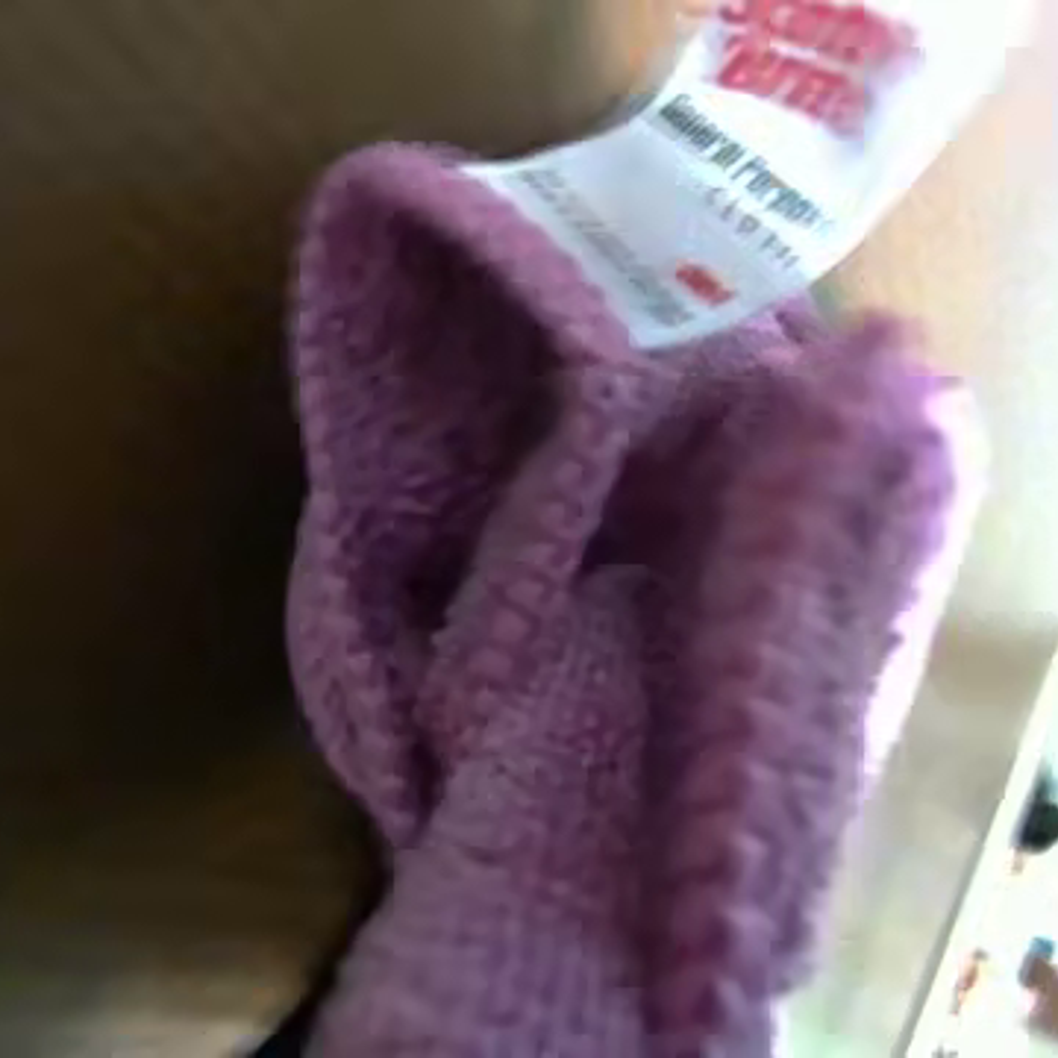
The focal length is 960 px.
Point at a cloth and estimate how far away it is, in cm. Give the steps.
Position in the image: (621, 527)
Endpoints: (289, 599), (900, 611)
Size in the image = sqrt((900 - 289)^2 + (611 - 599)^2) = 611 px
Real size: about 4.9 cm
Distance = focal length * real size / size in the image = 960 * 4.9 / 611 = 7.7 cm
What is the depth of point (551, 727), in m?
0.067
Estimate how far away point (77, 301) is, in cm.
6.6
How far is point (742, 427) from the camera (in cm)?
7.4
